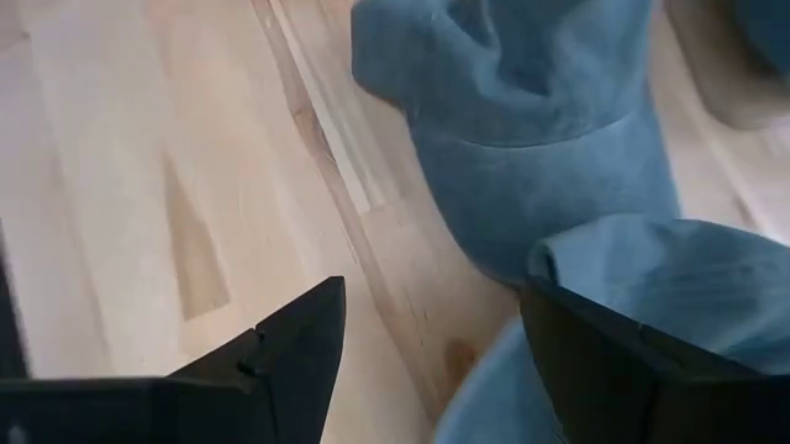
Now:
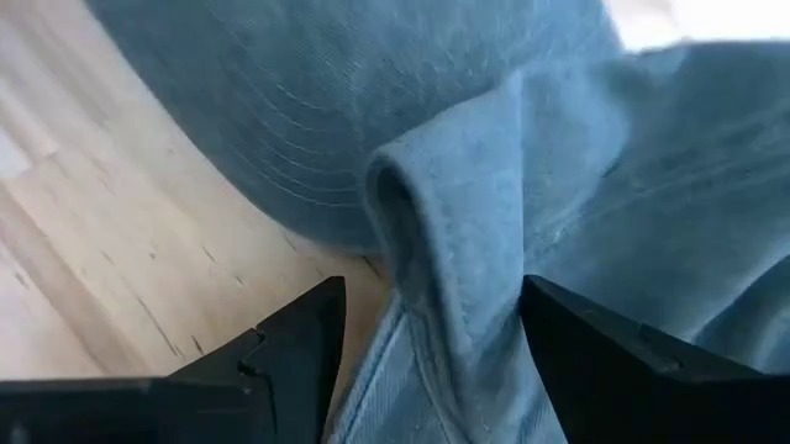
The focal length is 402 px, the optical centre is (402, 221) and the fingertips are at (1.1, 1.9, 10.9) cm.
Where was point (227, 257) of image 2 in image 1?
[447, 271]
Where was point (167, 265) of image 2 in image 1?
[418, 269]
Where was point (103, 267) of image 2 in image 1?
[390, 264]
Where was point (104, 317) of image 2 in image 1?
[386, 289]
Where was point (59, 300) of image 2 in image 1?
[369, 276]
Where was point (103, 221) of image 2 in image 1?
[394, 242]
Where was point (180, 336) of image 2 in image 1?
[417, 306]
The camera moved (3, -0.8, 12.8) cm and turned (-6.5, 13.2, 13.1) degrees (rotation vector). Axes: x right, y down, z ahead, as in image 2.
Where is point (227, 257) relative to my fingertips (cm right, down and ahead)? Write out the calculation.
Same point in image 1: (447, 271)
Lens distortion: small
Without the rotation = (447, 271) rotated by (6.5, -13.2, -13.1) degrees = (360, 224)
Shift in x = 360 - 227 = 133 px
Pixels from centre = 360 - 402 = -42 px
Depth = (focal length * move right - pixels from centre * move ahead) / shift = (402 * 3 - (-42) * 12.8) / 133 = (1206 - (-537.6)) / 133 = 1743.6 / 133 = 13.1 cm
Right of the camera = (x - centre x) * depth / focal length = (227 - 402) * 13.1 / 402 = -5.7 cm
Down from the camera = (y - centre y) * depth / focal length = (257 - 221) * 13.1 / 402 = 1.2 cm
Offset = (right, down, depth) - fingertips = (-5.7, 1.2, 13.1) - (1.1, 1.9, 10.9) = (-6.8, -0.7, 2.2) cm
Would the fingertips close on that exact spot? no
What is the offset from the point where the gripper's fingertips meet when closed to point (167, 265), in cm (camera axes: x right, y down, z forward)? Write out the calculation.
Same point in image 1: (418, 269)
Lens distortion: small
Without the rotation = (418, 269) rotated by (6.5, -13.2, -13.1) degrees = (331, 229)
Shift in x = 331 - 167 = 164 px
Pixels from centre = 331 - 402 = -71 px
Depth = (focal length * move right - pixels from centre * move ahead) / shift = (402 * 3 - (-71) * 12.8) / 164 = (1206 - (-908.8)) / 164 = 2114.8 / 164 = 12.9 cm
Right of the camera = (x - centre x) * depth / focal length = (167 - 402) * 12.9 / 402 = -7.5 cm
Down from the camera = (y - centre y) * depth / focal length = (265 - 221) * 12.9 / 402 = 1.4 cm
Offset = (right, down, depth) - fingertips = (-7.5, 1.4, 12.9) - (1.1, 1.9, 10.9) = (-8.6, -0.5, 2.0) cm
Would the fingertips close on that exact spot? no
